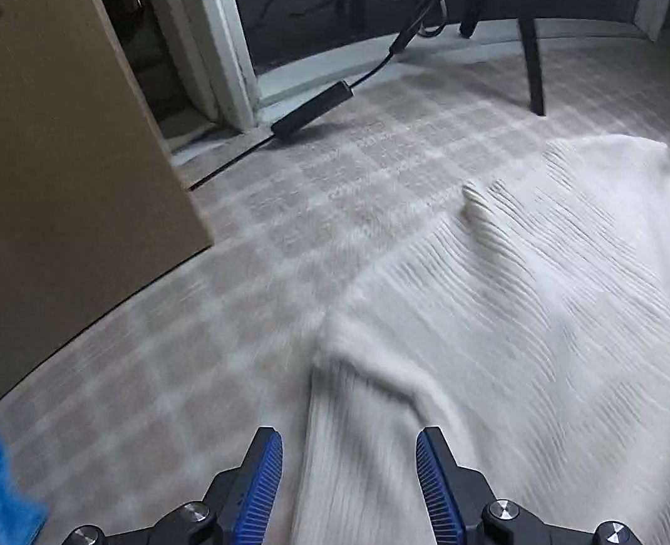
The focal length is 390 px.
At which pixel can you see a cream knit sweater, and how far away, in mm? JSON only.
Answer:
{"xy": [575, 350], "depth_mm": 144}

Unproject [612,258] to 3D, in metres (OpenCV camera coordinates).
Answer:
(0.146, -0.014, 0.168)

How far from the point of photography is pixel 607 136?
0.230m

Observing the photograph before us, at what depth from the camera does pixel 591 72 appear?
11.56 inches

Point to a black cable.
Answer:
[319, 99]

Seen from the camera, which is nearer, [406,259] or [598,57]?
[406,259]

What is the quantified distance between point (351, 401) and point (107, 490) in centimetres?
12.1

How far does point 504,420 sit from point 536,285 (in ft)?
0.222

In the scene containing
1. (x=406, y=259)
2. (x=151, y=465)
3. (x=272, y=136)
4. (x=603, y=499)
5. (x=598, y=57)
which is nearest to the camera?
(x=603, y=499)

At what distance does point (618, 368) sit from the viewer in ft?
0.446

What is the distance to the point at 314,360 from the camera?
157 mm

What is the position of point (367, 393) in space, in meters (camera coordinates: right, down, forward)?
(0.013, 0.047, 0.146)

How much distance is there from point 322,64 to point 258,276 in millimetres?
195

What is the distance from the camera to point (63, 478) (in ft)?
0.447

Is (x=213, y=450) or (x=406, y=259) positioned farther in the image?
(x=406, y=259)

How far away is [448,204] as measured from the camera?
0.197m

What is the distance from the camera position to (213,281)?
187 millimetres

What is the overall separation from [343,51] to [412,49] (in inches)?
2.83

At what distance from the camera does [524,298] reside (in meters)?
0.161
